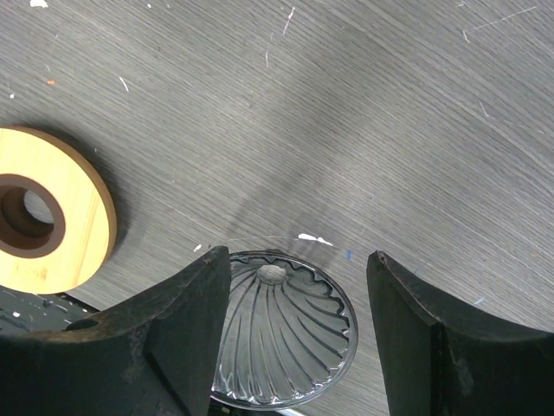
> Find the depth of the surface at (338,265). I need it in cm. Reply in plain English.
The z-distance from the camera to the surface at (338,265) is 28.6 centimeters.
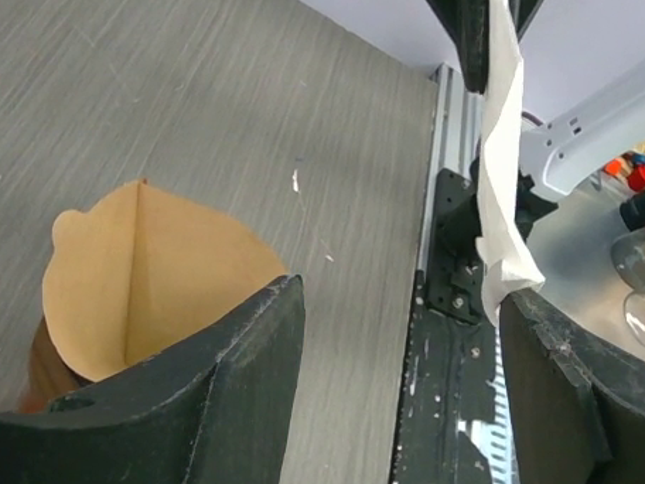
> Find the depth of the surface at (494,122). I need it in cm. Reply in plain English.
The z-distance from the camera to the surface at (494,122) is 16.4 centimeters.
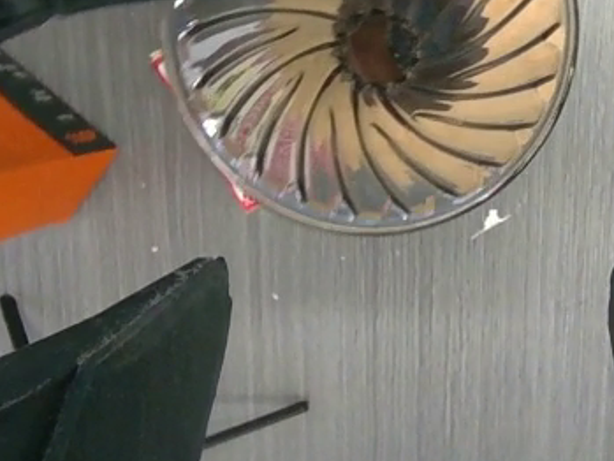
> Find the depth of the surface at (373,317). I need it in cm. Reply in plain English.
The z-distance from the camera to the surface at (373,317) is 41.9 centimeters.
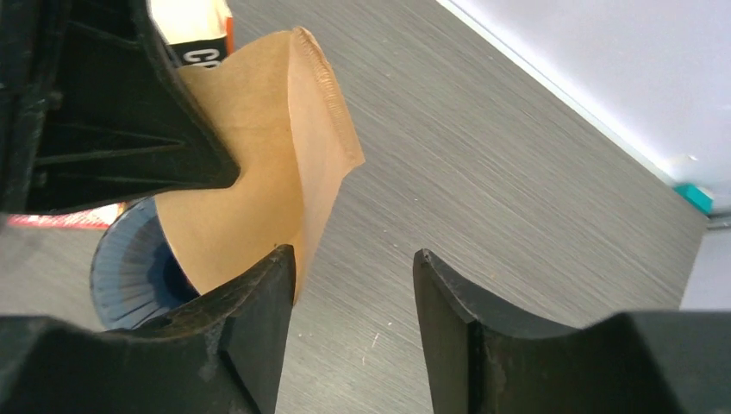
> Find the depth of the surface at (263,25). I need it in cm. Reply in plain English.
The z-distance from the camera to the surface at (263,25) is 45.7 centimeters.
